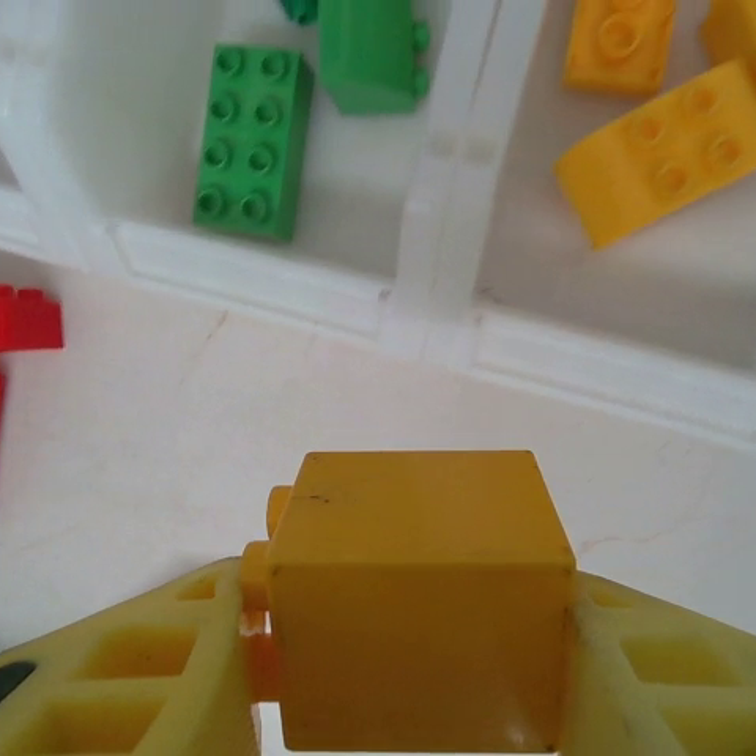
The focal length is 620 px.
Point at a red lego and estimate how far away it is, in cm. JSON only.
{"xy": [7, 318], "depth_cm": 22.5}
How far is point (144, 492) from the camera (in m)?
0.252
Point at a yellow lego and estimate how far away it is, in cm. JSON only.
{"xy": [704, 134], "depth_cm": 17.6}
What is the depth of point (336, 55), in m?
0.199
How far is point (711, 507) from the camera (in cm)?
22.1
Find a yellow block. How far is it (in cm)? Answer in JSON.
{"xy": [619, 38], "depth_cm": 20.2}
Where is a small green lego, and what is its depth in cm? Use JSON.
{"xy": [263, 85], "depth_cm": 21.1}
